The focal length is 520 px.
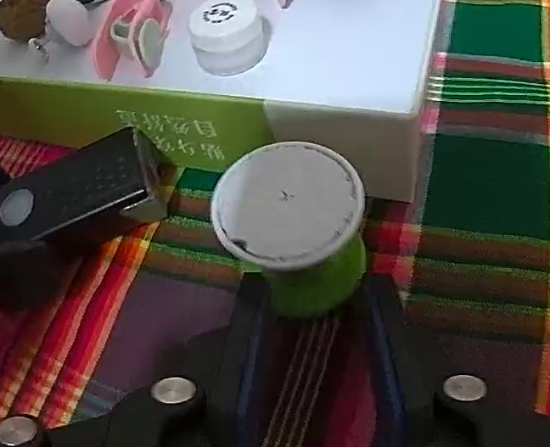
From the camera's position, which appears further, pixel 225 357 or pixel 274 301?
pixel 274 301

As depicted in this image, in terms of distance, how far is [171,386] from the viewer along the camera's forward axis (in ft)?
0.275

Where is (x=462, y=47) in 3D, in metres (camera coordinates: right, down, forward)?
(0.068, -0.063, 0.175)

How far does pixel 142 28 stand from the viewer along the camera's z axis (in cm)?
18.9

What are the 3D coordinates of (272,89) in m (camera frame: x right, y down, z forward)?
(-0.001, -0.047, 0.179)

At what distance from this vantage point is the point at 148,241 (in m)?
0.155

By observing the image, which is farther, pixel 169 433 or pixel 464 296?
pixel 464 296

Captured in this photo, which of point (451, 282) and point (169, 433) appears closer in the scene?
point (169, 433)

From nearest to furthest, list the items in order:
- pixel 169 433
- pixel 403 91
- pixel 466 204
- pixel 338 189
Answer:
pixel 169 433 → pixel 338 189 → pixel 466 204 → pixel 403 91

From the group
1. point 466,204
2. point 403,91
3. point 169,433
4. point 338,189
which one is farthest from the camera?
point 403,91

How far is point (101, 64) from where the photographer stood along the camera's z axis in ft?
0.631

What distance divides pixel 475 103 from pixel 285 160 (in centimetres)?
7.9

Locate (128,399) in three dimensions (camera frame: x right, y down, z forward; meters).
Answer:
(-0.024, 0.029, 0.081)

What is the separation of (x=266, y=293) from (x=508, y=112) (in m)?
0.102

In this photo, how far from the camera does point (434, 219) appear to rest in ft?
0.460

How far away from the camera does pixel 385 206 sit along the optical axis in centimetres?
14.6

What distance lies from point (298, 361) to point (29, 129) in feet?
0.434

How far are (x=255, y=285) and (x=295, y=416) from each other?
3.5 centimetres

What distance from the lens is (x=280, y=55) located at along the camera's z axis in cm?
18.9

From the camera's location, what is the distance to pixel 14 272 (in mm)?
125

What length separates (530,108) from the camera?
0.504 ft

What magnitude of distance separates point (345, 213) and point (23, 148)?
142 millimetres

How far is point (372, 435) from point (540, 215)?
0.247 ft
